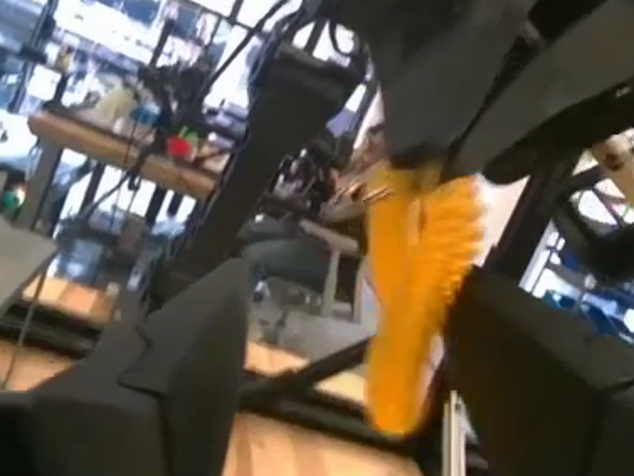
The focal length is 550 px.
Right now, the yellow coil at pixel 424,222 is 1.9 centimetres from the gripper tips.
